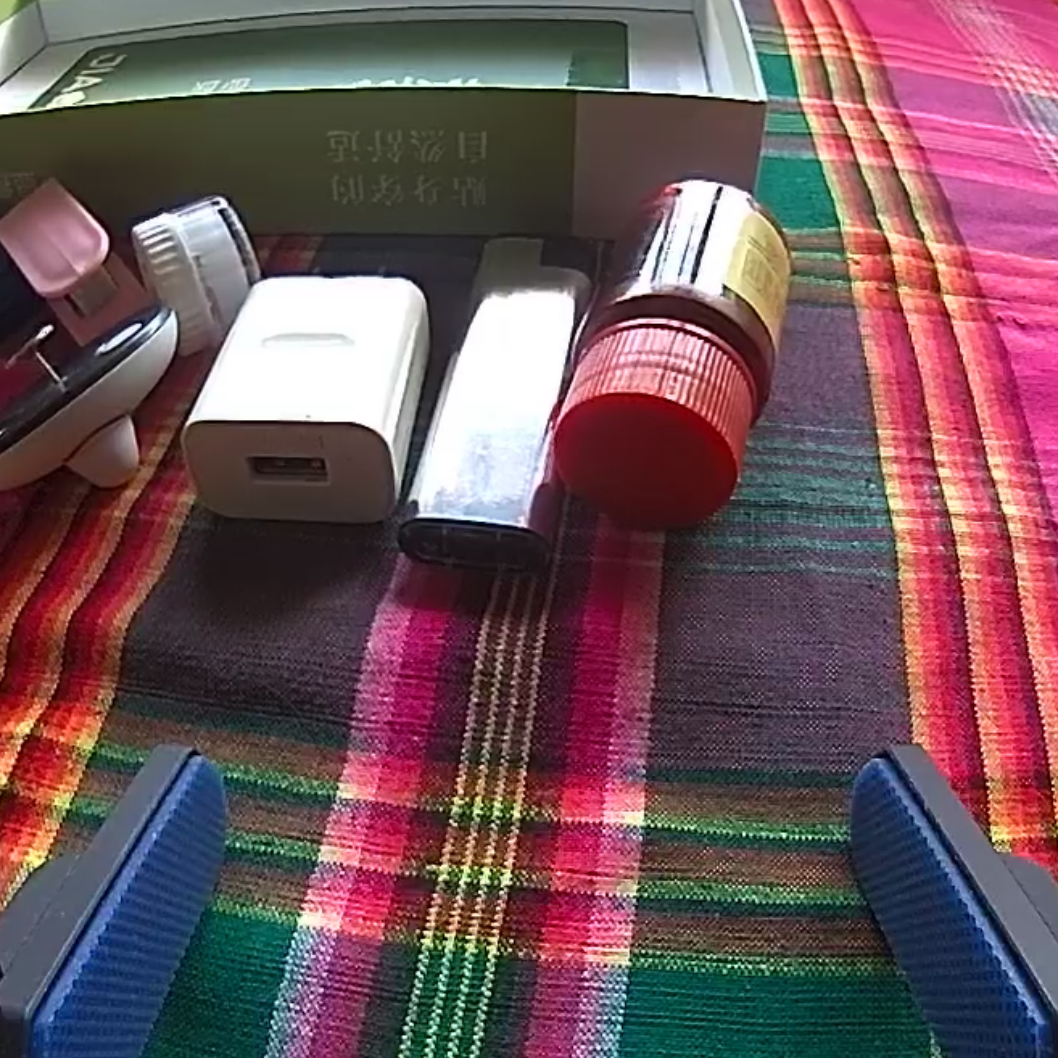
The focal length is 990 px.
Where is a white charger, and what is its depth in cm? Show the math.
Pixel: (298, 430)
Endpoints: (200, 392), (418, 402)
Size in pixels = sqrt((418 - 200)^2 + (402 - 392)^2) = 218 px
Actual size ≈ 3.3 cm
Depth = focal length * actual size / size in pixels = 990 * 3.3 / 218 = 15.0 cm
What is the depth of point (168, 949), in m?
0.093
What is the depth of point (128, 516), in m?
0.155
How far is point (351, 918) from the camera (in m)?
0.110
